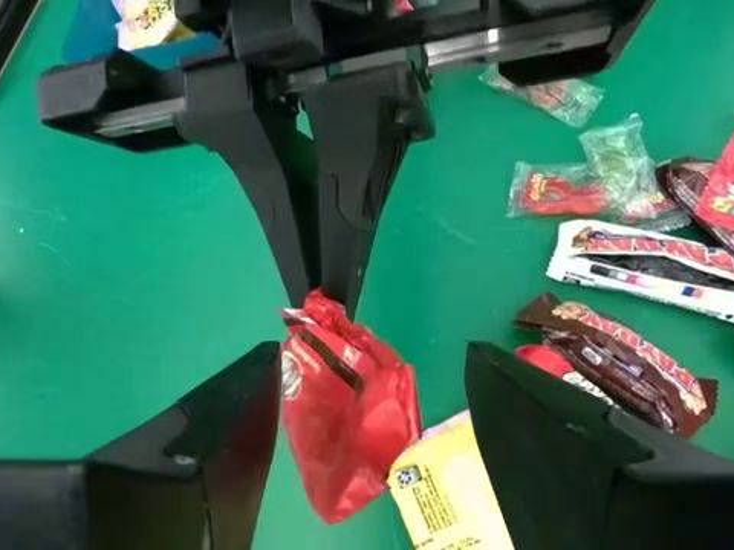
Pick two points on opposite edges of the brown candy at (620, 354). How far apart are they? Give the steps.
True size ≈ 3.2 cm
Edges: (600, 388), (635, 332)
Size in the image = √((635 − 600)² + (388 − 332)²) = 66 px
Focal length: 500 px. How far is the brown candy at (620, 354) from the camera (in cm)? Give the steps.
Depth = focal length × true size ÷ size in the image = 500 × 3.2 ÷ 66 = 24.2 cm
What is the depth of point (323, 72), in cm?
15.1
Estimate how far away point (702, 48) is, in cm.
33.6
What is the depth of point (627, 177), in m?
0.29
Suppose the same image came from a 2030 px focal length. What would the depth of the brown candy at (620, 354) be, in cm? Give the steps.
Depth = focal length × true size ÷ size in the image = 2030 × 3.2 ÷ 66 = 98.4 cm
